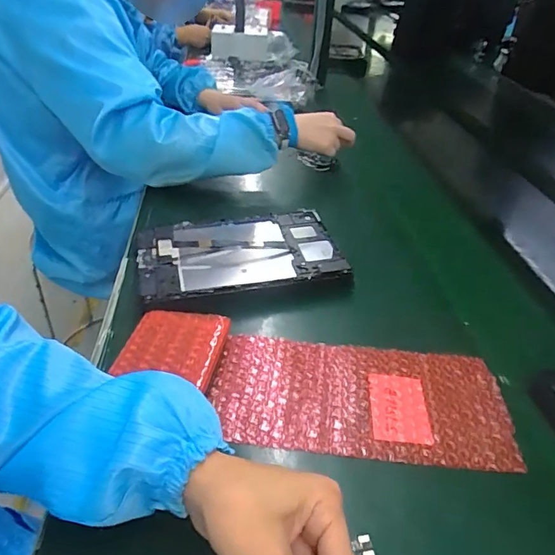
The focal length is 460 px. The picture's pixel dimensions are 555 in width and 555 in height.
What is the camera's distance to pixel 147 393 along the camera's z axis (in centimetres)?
28.1

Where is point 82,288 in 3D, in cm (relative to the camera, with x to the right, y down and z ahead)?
(-42.1, 2.5, 99.0)

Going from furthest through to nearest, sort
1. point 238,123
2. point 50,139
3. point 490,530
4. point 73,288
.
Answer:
point 73,288 → point 50,139 → point 238,123 → point 490,530

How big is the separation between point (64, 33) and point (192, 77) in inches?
14.18

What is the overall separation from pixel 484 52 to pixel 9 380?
1923mm

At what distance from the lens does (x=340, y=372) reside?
17.01 inches

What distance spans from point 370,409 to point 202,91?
2.632 ft

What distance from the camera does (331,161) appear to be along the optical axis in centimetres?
81.4

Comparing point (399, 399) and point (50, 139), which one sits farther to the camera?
point (50, 139)

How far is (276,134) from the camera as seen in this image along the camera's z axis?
0.69 meters

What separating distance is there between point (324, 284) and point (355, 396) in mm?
145

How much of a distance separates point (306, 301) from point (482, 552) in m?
0.28

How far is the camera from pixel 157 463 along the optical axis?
258mm

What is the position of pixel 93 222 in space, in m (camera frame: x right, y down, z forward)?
(-0.361, -0.108, 0.901)

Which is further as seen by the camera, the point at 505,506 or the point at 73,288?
the point at 73,288

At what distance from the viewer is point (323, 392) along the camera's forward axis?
41.3cm

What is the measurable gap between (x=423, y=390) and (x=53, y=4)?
2.402ft

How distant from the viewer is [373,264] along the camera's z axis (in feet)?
3.17

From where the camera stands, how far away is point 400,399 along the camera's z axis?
406 mm

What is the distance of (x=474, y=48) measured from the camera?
1.78 m

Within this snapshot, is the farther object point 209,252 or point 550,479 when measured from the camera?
point 209,252

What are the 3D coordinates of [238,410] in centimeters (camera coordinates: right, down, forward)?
(-3.4, 11.5, 39.5)

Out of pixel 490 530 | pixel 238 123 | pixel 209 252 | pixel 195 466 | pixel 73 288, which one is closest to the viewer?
pixel 195 466
